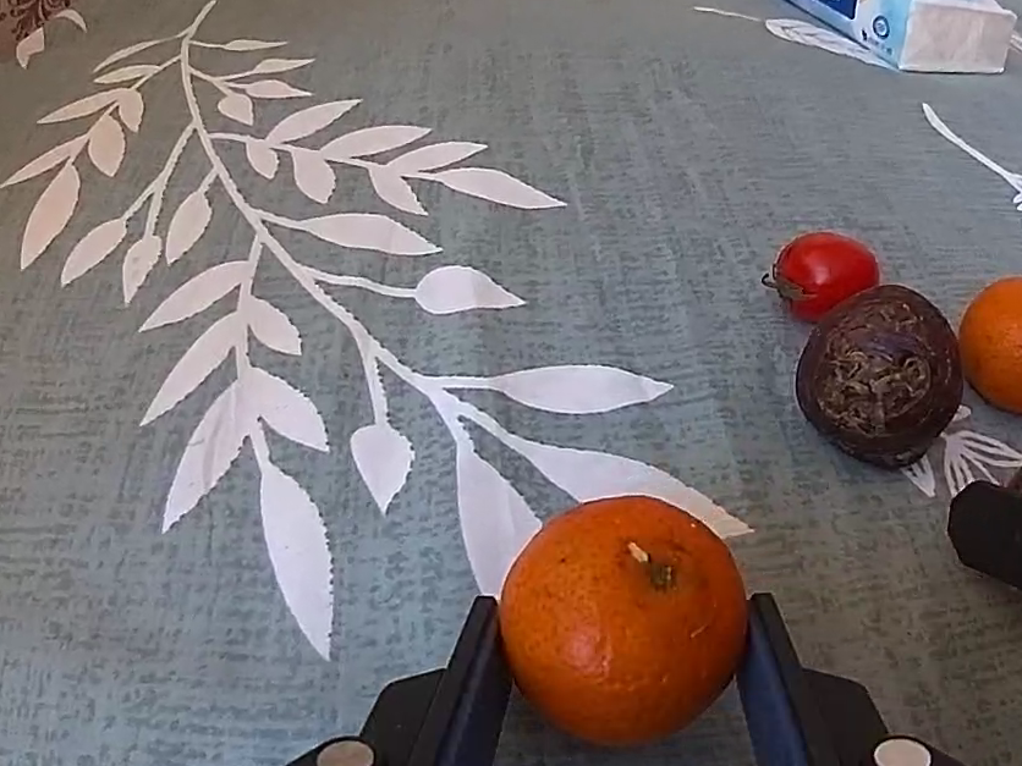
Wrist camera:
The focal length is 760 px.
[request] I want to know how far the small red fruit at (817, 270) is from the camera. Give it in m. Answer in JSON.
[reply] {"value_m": 0.189}
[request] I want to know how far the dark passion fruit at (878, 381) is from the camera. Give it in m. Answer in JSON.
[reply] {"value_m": 0.157}
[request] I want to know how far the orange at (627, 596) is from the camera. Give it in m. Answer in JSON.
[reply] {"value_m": 0.100}
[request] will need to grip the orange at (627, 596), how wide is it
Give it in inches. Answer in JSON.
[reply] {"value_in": 1.4}
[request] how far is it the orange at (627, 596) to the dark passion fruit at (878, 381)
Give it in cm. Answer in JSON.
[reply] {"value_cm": 8.5}
